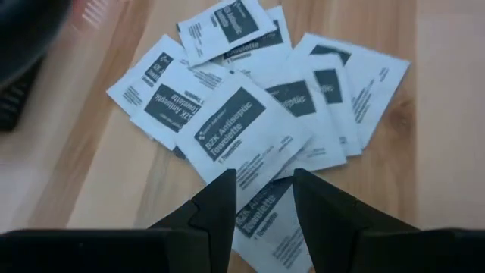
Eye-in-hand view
Prompt: left or right of the gripper, the printed label at column 241, row 109?
Response: left

Prompt: tcp to the printed label at column 241, row 109 along the approach axis, how far
I need it in cm.
Response: 4 cm

Prompt: aligned with the white alcohol packet at column 243, row 135 within 3 cm?
Response: yes

Prompt: Is the white alcohol packet at column 243, row 135 still farther away than 1 cm along the line the tool tip is pointing?
Response: yes

